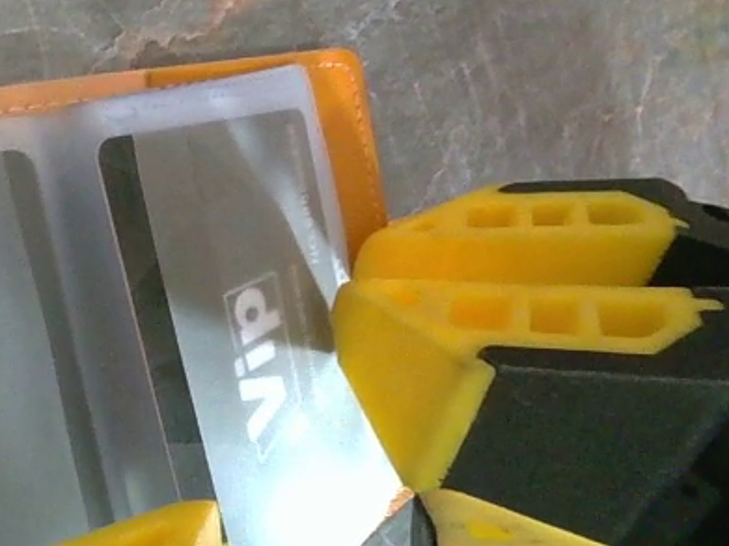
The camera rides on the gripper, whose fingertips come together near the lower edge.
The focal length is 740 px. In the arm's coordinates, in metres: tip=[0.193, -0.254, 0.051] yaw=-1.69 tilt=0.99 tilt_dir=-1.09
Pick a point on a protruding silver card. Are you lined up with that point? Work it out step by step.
Protruding silver card: pixel (252, 353)
Spot straight below the gripper: (167, 493)
Offset right in the picture ≈ 0.019 m
Offset up in the picture ≈ 0.020 m
Picture right, in the arm's axes = (cos(yaw), sin(yaw)) = (cos(-1.69), sin(-1.69)) = (-0.119, -0.993)
Picture up, in the arm's axes = (-sin(yaw), cos(yaw)) = (0.993, -0.119)
Move = offset right * picture right + offset up * picture up = 0.019 * (-0.119, -0.993) + 0.020 * (0.993, -0.119) = (0.018, -0.021) m
Target = tip + move = (0.193, -0.254) + (0.018, -0.021) = (0.211, -0.275) m
Distance to move = sqrt(0.018^2 + (-0.021)^2) = 0.028 m
Lined up (within 0.02 m)? 0.028 >= 0.02, so no
